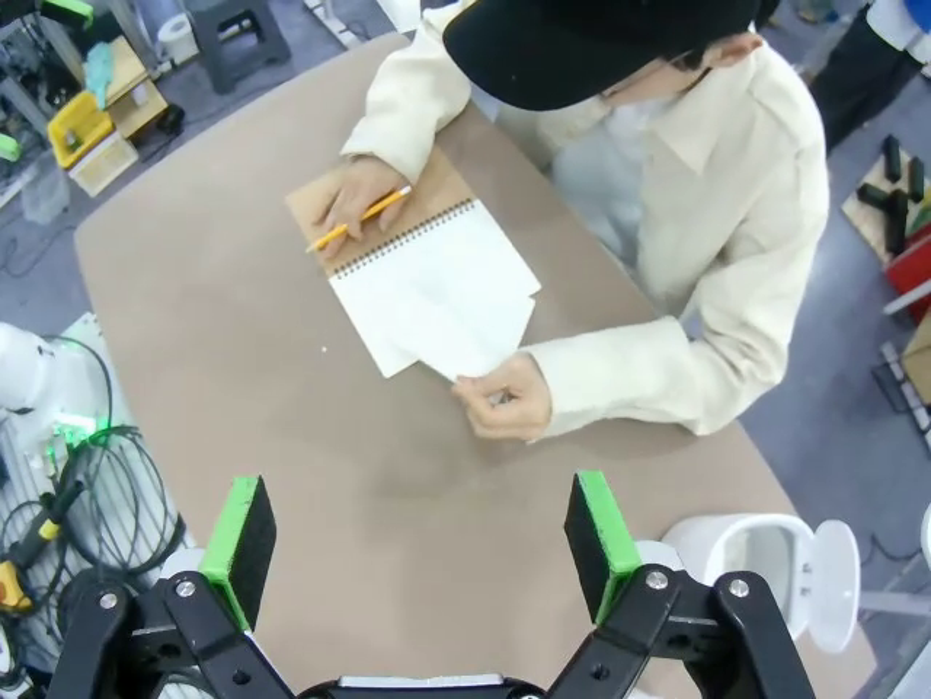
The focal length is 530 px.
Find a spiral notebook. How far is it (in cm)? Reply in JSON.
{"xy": [434, 290], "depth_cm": 59.9}
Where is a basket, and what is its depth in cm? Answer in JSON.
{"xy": [114, 153], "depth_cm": 151.5}
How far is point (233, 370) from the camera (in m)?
0.571
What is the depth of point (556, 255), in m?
0.615
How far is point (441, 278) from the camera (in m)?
0.602
